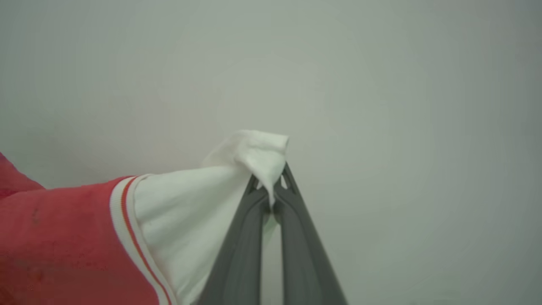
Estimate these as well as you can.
In this photo, of point x=212, y=72 and point x=407, y=285, the more distant one is point x=407, y=285.
In camera coordinates, point x=270, y=103 has a depth of 0.286 meters.
The segment joining point x=212, y=72 and point x=124, y=127 has a length of 0.163 meters.
